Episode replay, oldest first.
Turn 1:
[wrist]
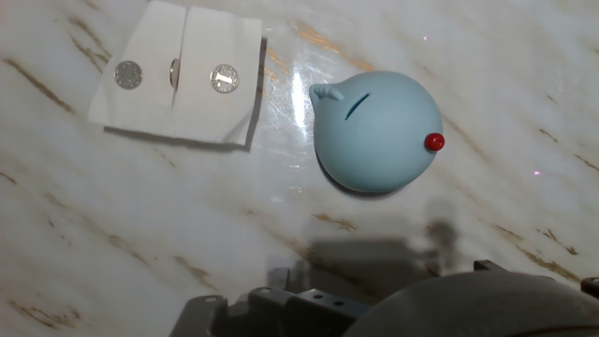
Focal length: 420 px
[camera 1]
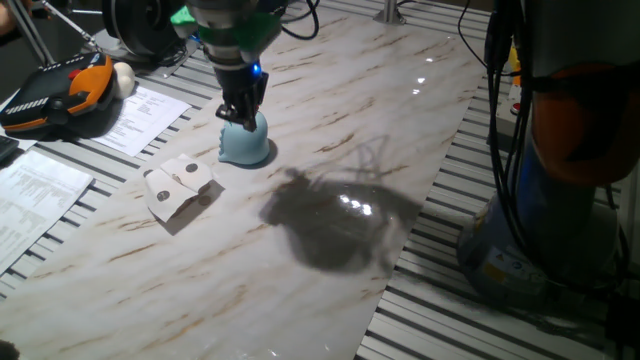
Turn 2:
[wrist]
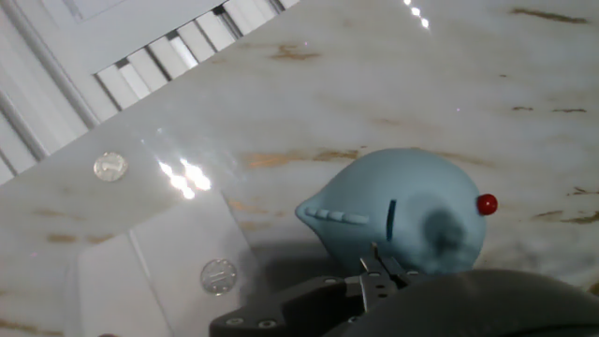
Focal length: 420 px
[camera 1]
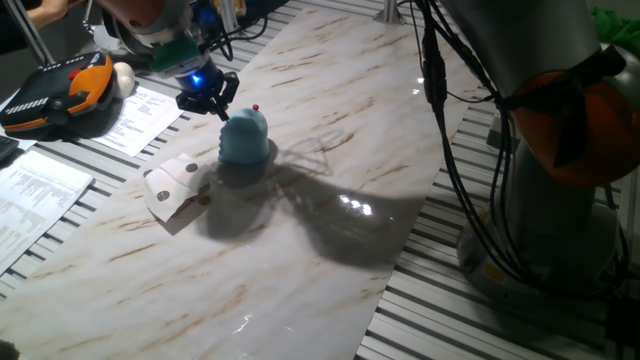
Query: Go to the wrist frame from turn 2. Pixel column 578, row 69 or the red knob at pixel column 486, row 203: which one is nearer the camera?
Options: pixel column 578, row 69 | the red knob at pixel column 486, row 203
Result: the red knob at pixel column 486, row 203
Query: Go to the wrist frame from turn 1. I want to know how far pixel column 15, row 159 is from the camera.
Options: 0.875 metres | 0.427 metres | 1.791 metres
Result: 0.427 metres
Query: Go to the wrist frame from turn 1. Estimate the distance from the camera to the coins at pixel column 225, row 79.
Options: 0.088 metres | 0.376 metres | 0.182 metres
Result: 0.376 metres
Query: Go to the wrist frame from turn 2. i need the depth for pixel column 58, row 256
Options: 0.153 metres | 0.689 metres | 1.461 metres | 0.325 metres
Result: 0.325 metres
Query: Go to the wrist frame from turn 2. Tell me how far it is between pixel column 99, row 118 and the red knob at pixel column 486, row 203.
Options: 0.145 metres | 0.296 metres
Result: 0.296 metres
